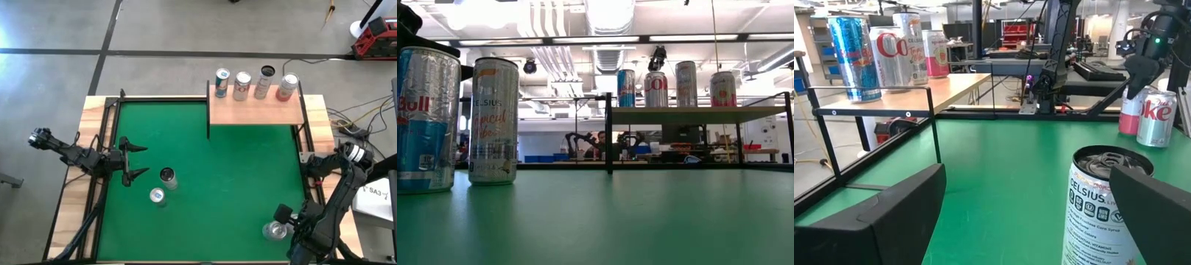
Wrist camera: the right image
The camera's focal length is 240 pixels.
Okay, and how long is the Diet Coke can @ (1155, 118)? around 12.1 cm
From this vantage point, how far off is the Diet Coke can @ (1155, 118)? around 52.3 cm
